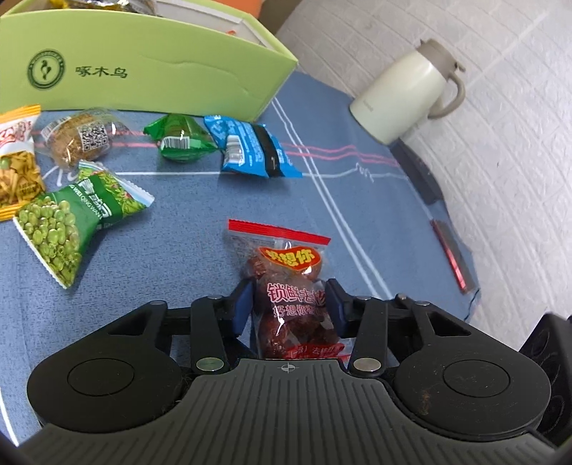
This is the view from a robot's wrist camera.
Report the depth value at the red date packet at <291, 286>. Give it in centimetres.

14.5 cm

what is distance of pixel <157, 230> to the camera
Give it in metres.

0.160 m

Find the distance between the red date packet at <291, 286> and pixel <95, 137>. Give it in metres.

0.160 m

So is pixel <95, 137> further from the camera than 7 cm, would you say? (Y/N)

Y

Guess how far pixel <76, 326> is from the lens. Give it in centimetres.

9.8 cm

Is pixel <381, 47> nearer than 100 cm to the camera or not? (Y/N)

Y

